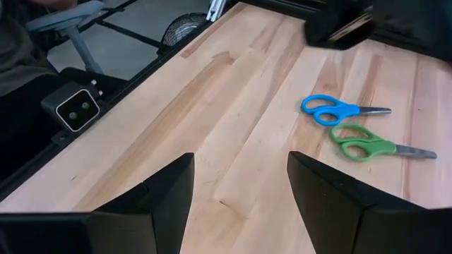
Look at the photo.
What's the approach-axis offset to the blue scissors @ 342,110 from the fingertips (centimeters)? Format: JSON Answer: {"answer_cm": 20.9}
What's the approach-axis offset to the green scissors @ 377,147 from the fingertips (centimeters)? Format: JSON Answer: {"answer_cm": 15.9}
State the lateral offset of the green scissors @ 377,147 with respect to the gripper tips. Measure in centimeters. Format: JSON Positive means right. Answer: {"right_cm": 17.7}
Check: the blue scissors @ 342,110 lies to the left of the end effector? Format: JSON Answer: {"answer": false}
